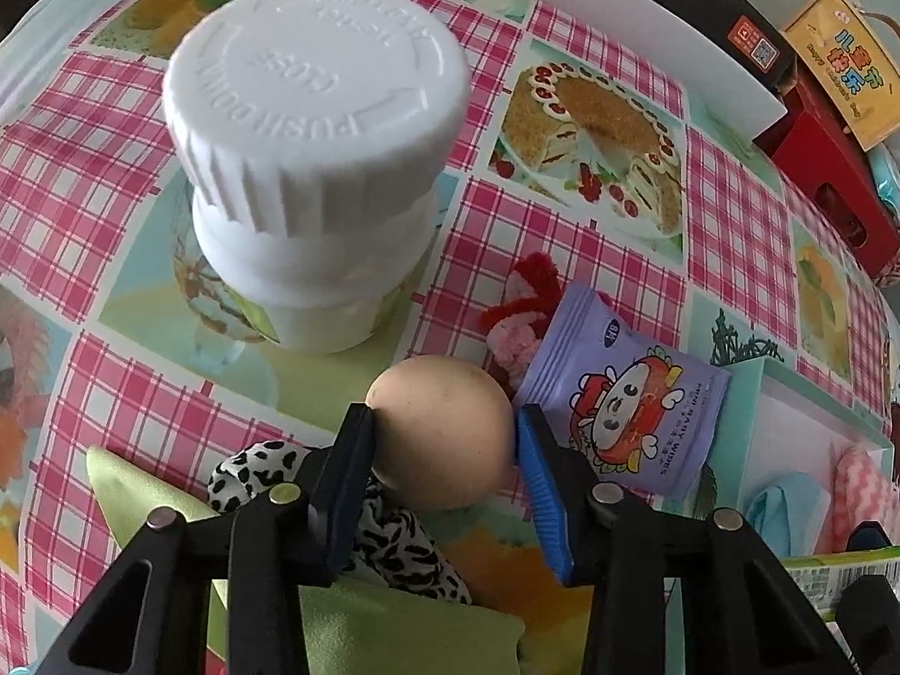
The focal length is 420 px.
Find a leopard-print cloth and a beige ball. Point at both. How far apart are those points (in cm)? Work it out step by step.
Leopard-print cloth: at (391, 548), depth ≈ 10.1 cm
Beige ball: at (444, 419), depth ≈ 11.4 cm
Difference across the image ≈ 3.8 cm
Depth difference = 11.4 - 10.1 = 1.3 cm
Distance = √(difference across the image² + depth difference²) = √(3.8² + 1.3²) = 4.0 cm
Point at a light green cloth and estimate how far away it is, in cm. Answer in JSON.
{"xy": [391, 656], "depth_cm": 8.1}
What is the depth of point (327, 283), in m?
0.079
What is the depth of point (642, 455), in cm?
13.6
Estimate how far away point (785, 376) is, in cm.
16.3
